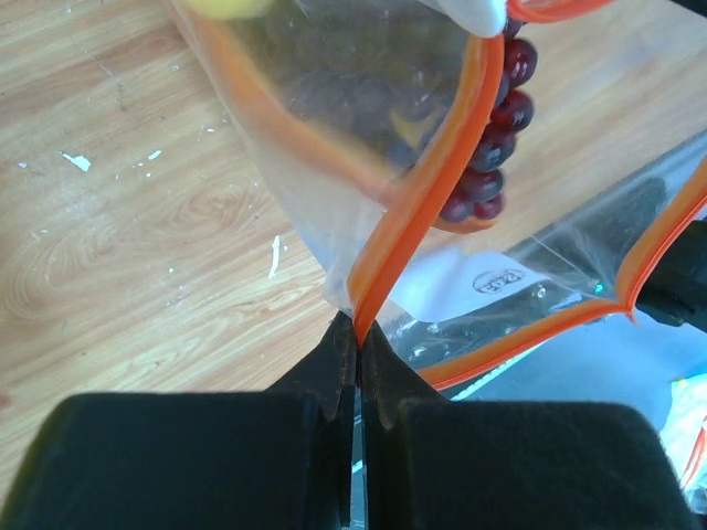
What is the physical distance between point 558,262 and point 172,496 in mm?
472

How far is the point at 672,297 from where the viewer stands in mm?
353

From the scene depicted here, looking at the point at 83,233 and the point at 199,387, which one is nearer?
the point at 83,233

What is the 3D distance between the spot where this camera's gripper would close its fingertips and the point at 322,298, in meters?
0.21

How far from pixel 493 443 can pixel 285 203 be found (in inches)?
11.57

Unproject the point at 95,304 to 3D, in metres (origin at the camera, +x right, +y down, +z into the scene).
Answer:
(-0.178, 0.024, 0.287)

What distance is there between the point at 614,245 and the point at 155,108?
43.2cm

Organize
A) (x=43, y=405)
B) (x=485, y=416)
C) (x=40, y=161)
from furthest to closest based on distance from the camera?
(x=43, y=405), (x=40, y=161), (x=485, y=416)

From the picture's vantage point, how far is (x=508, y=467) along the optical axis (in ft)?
0.10

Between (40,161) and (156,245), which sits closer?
(40,161)

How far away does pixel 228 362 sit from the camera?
0.34 meters

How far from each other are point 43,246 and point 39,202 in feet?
0.09

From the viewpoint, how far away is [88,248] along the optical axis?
0.27m

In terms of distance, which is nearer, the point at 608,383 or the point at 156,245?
the point at 156,245

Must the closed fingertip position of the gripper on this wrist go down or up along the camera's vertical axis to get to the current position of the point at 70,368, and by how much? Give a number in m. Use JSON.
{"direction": "down", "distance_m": 0.050}

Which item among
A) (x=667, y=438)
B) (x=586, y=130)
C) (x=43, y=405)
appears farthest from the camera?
(x=667, y=438)

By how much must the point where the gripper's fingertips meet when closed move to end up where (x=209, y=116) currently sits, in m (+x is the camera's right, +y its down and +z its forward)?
(-0.096, -0.116, 0.125)

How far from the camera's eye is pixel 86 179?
26.0 cm

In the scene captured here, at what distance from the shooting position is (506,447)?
0.03 metres

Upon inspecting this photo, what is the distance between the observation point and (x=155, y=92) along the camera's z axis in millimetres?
258

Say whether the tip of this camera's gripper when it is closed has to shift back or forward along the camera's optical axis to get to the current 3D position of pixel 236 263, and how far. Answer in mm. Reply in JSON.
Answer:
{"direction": "forward", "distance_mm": 167}

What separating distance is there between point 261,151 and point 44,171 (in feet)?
0.42

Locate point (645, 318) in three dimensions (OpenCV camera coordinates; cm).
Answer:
(37.6, 6.5, 56.2)

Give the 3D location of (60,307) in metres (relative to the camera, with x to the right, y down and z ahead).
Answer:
(-0.197, 0.025, 0.280)

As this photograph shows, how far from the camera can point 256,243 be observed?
1.040 feet

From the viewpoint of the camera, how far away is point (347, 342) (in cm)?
11.1
